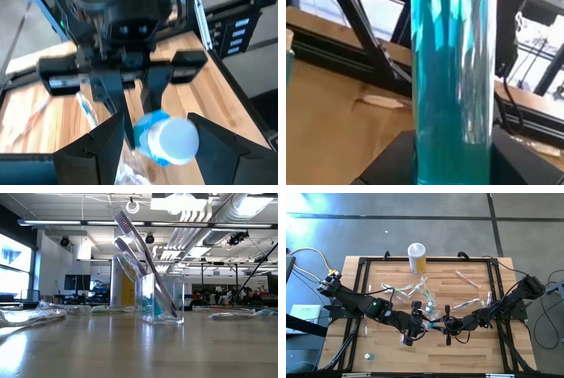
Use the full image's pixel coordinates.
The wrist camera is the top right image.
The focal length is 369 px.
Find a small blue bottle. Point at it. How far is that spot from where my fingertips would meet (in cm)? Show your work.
Where the fingertips would meet: at (455, 142), depth: about 10.9 cm
Small blue bottle: at (452, 58), depth: about 8.8 cm
Ahead = object depth - fingertip depth = 8.8 - 10.9 = -2.1 cm
Right of the fingertips: about -0.3 cm
Down from the fingertips: about -2.4 cm
Distance = sqrt(ahead^2 + right^2 + down^2) = sqrt((-2.1)^2 + (-0.3)^2 + (-2.4)^2) = 3.2 cm
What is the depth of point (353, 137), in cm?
46.4
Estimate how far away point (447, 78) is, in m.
0.089
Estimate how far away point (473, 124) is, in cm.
9.0
